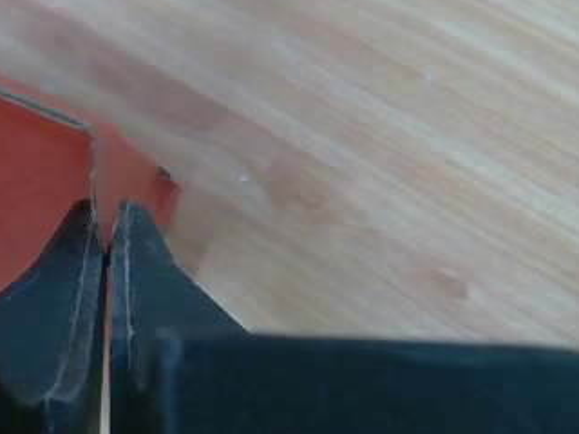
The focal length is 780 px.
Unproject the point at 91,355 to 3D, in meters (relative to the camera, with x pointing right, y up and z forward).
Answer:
(-0.021, -0.015, 0.083)

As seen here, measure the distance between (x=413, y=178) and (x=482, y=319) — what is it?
4.2cm

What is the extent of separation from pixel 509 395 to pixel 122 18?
22.0 centimetres

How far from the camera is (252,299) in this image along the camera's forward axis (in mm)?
231

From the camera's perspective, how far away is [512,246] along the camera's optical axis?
0.758 ft

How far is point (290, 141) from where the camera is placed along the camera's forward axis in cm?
23.4

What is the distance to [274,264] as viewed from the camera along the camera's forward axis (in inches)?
9.13

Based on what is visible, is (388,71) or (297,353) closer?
(297,353)

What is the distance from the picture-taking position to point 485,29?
0.234m

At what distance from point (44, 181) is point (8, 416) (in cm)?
19.3

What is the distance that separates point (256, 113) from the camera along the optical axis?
23.4 centimetres

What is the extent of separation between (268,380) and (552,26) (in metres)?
0.220

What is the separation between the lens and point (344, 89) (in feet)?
0.768

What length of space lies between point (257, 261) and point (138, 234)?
11.0cm

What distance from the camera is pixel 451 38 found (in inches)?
9.23

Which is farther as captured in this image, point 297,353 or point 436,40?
point 436,40

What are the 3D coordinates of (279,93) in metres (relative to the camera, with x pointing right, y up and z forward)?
(-0.003, 0.037, 0.235)

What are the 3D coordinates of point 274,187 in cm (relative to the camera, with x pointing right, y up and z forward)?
(-0.5, 0.9, 23.3)

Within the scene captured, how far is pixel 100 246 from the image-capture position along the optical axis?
118mm

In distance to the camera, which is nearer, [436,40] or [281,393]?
[281,393]
